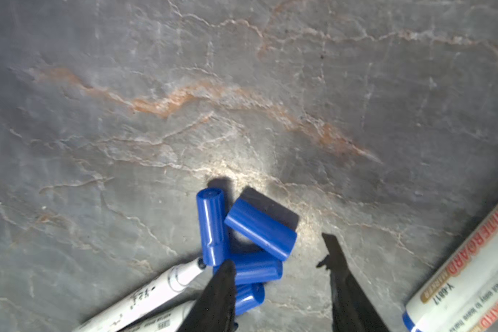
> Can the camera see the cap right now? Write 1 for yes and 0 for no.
1
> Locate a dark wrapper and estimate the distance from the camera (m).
Not in the image.
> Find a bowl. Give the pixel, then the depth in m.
Can't see any bowl.
